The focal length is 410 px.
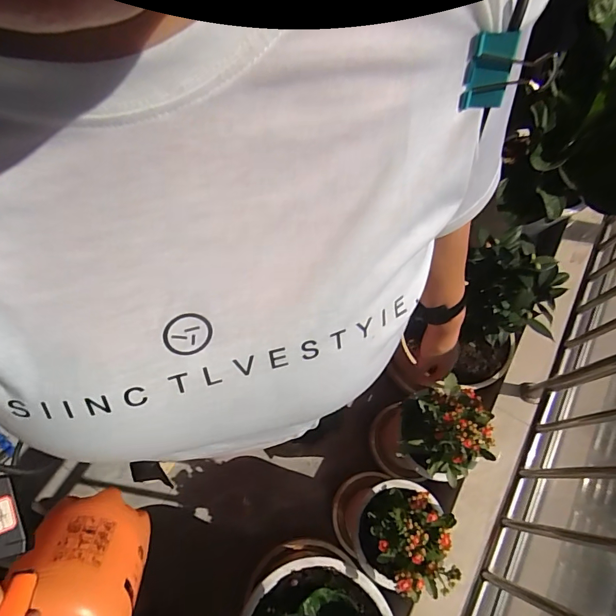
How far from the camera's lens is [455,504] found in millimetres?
1056

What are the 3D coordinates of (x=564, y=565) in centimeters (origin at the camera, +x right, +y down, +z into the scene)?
(57.4, 57.6, 91.3)

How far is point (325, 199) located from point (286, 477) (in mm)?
1290

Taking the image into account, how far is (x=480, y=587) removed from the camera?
88.6 centimetres

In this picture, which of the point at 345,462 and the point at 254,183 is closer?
the point at 254,183

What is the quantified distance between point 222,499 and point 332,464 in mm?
366

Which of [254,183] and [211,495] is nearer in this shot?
[254,183]

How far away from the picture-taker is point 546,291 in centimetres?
91.4

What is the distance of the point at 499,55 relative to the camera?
0.619 ft

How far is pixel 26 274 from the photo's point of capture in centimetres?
17.2

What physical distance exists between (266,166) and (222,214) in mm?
28

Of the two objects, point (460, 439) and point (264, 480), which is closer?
point (460, 439)

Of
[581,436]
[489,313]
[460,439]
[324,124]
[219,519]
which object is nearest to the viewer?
[324,124]

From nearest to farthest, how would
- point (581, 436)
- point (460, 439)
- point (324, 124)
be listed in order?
point (324, 124) < point (460, 439) < point (581, 436)

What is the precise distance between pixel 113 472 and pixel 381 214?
1398 mm

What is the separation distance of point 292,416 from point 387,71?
19.8 centimetres

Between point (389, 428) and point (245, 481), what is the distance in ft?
1.642

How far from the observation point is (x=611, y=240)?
139.7 centimetres

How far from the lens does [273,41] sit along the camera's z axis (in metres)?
0.151

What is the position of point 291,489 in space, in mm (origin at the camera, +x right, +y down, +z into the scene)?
(-54, 582, 1310)

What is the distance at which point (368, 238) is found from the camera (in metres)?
0.210

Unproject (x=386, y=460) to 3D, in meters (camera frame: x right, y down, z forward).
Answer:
(0.239, 0.466, 1.248)

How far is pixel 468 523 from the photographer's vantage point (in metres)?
1.026
